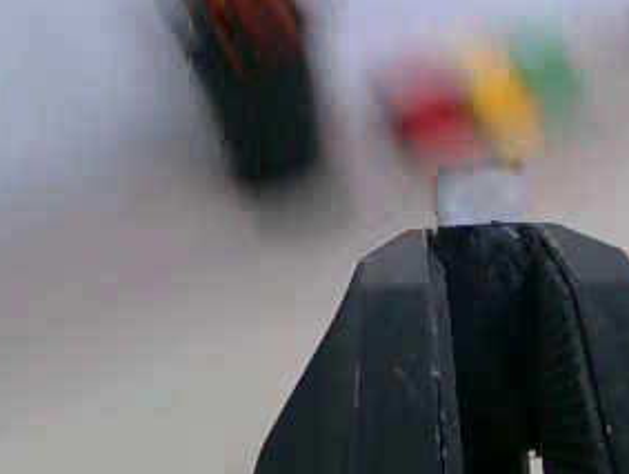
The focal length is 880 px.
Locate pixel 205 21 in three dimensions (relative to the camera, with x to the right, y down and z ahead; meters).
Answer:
(-0.056, -0.113, 0.460)

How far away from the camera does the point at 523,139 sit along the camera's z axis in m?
0.530

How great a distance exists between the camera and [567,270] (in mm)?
82

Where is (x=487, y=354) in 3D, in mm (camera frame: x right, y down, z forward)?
(17, 12, 88)

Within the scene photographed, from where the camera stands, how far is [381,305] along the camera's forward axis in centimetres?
8.0

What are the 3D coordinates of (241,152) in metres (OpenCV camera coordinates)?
(-0.041, -0.048, 0.501)

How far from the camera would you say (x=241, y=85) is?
0.472m

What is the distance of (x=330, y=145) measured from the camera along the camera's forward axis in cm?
51.2

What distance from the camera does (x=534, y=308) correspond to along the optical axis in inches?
3.45

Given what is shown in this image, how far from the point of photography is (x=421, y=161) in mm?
529

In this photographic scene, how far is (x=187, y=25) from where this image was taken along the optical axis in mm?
469

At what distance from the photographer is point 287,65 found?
1.538ft
